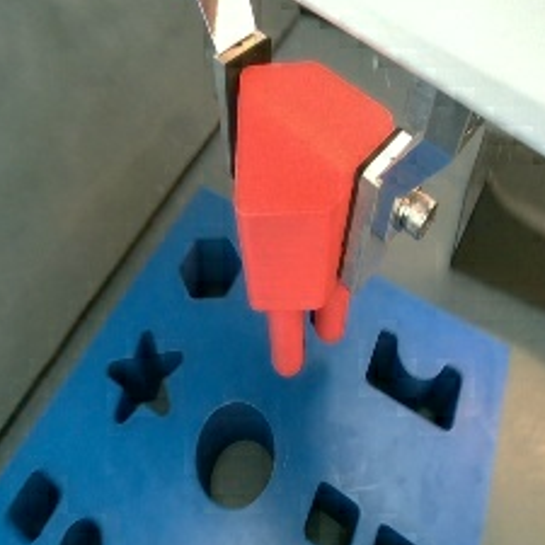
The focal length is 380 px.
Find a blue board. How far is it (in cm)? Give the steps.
Location: (388, 432)
Opposite edges: (61, 391), (502, 391)
Apparent size = 502 − 61 = 441 px
Physical size ≈ 25.2 cm
Depth = focal length × physical size ÷ apparent size = 380 × 25.2 ÷ 441 = 21.7 cm
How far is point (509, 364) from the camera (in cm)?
27.3
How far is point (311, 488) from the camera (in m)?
0.19
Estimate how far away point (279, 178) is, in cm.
11.2
